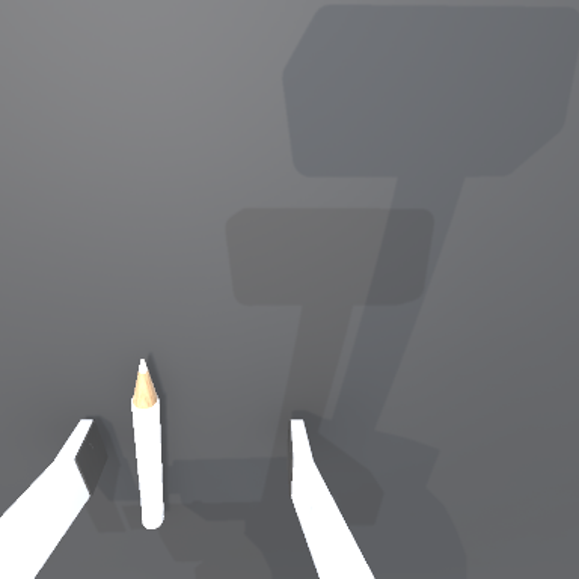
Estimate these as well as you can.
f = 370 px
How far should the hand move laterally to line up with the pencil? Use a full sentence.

To line the gripper up with the pencil, it needs to move 0.016 meters left.

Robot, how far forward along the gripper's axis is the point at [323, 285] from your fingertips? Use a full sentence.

For the fingertips to be even with the point at [323, 285], the arm must advance 0.005 meters.

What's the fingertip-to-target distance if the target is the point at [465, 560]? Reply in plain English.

Straight-line range from the fingertips to the point at [465, 560]: 0.194 meters.

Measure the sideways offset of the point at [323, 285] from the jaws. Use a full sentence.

To line the gripper up with the point at [323, 285], it needs to move 0.045 meters right.

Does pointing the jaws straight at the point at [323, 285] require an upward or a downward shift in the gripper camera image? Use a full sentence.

Judging by the wrist camera, the tool tip reaches alignment with the point at [323, 285] by moving up.

